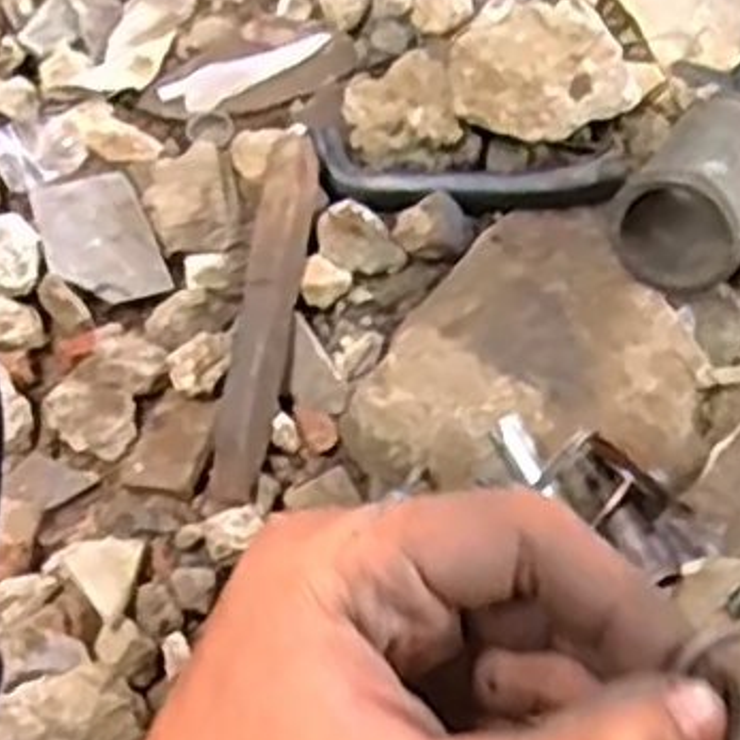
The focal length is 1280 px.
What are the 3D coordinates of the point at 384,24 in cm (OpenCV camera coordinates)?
(1.1, -23.3, 88.1)

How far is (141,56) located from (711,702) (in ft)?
2.441

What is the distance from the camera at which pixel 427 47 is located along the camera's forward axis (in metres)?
0.857

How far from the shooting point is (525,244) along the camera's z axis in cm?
79.6

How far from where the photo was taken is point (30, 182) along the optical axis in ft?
2.748

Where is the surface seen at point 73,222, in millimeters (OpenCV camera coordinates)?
(-185, -92, 824)

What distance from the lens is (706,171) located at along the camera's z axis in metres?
0.722

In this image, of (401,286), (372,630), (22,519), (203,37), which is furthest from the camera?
(203,37)

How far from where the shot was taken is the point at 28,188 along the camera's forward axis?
835 millimetres

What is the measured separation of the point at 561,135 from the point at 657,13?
14.5cm

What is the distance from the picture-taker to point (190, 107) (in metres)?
0.860

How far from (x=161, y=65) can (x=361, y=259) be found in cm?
20.1

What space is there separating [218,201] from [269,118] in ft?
0.253

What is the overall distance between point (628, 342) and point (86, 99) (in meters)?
0.390

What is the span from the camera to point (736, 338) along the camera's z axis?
772 millimetres

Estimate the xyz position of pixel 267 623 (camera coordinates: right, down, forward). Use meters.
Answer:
(-0.017, 0.043, 0.216)

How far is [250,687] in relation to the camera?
213 mm

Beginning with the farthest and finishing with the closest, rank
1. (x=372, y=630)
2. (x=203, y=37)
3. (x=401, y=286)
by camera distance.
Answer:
(x=203, y=37), (x=401, y=286), (x=372, y=630)

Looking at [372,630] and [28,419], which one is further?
[28,419]

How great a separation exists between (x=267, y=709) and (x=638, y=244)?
2.000 ft

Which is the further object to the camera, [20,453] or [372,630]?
[20,453]

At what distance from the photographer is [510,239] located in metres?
0.800

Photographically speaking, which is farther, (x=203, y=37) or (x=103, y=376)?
(x=203, y=37)
